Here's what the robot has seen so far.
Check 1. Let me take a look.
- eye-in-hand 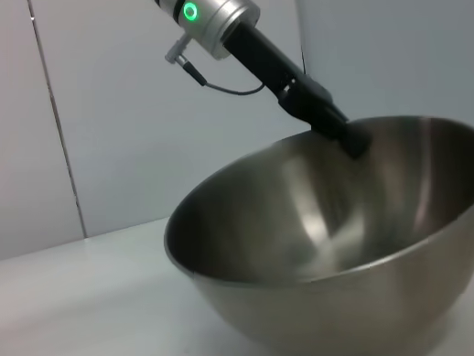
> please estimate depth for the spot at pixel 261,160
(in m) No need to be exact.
It's roughly 0.47m from the lens.
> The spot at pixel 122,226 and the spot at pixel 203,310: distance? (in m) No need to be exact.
Approximately 0.39m.
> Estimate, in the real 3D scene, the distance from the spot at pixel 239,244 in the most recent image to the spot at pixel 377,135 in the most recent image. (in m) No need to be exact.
Roughly 0.14m in a straight line.
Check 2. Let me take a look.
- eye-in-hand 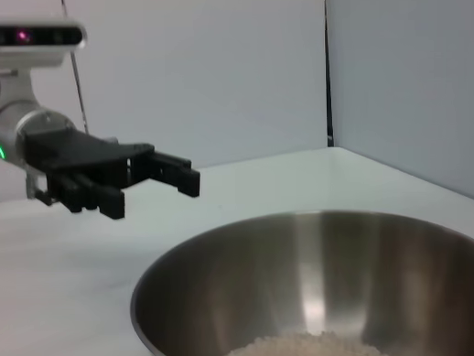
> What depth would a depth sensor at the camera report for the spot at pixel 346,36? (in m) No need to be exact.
About 0.89m from the camera.
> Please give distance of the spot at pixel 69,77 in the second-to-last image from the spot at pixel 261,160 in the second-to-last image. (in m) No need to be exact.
That's roughly 0.43m.
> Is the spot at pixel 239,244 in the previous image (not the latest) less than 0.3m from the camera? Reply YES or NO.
NO.
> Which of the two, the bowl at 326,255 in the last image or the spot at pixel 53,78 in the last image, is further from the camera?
the spot at pixel 53,78 in the last image
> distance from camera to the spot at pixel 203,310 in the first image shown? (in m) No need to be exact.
Close to 0.50m.
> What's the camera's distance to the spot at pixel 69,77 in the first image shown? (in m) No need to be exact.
It's about 0.80m away.
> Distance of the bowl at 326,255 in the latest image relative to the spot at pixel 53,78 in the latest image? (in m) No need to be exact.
Estimated: 0.56m.
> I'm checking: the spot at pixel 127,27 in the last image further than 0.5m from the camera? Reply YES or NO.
YES.
